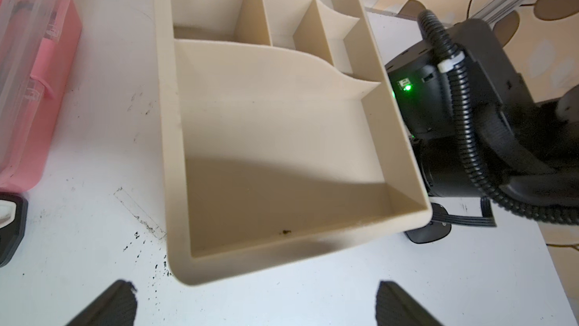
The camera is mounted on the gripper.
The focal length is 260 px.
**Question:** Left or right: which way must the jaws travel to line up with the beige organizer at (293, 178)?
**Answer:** right

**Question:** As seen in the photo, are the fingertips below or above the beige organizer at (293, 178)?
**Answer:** below

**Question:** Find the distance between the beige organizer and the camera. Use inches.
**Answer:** 6.8

